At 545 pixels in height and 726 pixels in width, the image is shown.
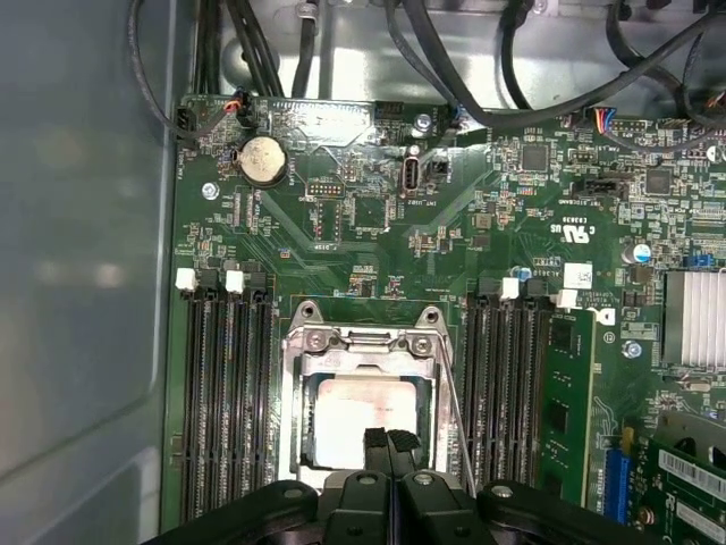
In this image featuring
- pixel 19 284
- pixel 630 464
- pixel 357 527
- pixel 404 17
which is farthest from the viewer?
pixel 404 17

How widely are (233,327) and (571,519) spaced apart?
149 mm

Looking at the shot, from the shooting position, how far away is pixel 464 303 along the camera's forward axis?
204mm

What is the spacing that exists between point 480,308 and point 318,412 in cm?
8.5

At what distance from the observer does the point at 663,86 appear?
21.7 cm

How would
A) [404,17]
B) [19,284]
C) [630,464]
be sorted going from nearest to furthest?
[19,284] < [630,464] < [404,17]

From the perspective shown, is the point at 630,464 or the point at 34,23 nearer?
the point at 34,23

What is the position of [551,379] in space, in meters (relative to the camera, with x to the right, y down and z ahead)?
(0.082, 0.044, 0.192)

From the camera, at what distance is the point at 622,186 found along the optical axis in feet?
0.668

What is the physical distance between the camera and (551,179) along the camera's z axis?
0.673 ft

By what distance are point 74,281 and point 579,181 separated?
203mm

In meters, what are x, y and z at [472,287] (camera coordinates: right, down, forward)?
(0.051, 0.005, 0.203)

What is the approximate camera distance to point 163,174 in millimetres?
196

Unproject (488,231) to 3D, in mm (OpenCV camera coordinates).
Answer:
(58, -21, 205)

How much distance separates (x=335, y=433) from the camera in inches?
7.67

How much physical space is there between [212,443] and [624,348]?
0.630ft

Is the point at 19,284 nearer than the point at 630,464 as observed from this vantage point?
Yes

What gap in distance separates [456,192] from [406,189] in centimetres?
2.7

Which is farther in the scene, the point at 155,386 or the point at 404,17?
the point at 404,17

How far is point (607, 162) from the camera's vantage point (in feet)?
0.674

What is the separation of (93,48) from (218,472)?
0.565ft

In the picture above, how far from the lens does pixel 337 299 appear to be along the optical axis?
0.203m

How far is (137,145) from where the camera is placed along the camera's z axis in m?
0.173
